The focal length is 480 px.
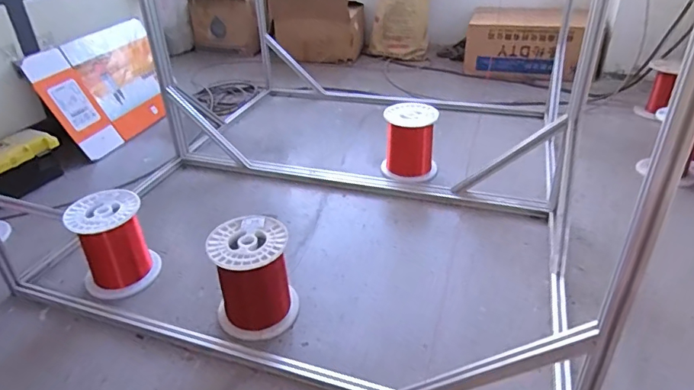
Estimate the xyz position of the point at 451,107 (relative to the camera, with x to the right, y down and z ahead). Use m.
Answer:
(0.484, -0.408, 2.239)

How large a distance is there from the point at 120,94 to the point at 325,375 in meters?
1.703

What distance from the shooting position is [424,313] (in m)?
1.257

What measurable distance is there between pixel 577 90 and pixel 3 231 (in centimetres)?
182.4

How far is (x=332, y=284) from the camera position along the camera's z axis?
135.8cm

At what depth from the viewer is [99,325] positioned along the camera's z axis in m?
1.216

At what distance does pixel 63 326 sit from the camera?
1.210 m

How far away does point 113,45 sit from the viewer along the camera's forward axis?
2.132 meters

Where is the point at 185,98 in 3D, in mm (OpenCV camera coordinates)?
(-670, -402, 1938)

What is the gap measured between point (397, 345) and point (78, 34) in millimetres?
1942

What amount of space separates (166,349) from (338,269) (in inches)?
20.13

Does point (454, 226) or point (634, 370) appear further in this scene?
point (454, 226)

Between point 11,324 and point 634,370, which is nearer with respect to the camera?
point 634,370

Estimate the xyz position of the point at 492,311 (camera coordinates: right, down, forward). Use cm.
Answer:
(36.5, 29.2, 124.0)

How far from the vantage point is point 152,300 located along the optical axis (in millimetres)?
1287

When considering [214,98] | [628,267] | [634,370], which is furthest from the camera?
[214,98]

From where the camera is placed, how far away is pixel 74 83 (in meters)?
1.951

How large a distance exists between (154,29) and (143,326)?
107.4cm

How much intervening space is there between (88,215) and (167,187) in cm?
53.3

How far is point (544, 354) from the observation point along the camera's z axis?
0.824 m

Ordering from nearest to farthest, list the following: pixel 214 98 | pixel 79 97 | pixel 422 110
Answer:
1. pixel 422 110
2. pixel 79 97
3. pixel 214 98

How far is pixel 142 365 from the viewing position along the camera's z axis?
1111mm

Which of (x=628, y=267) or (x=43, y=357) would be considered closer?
(x=628, y=267)
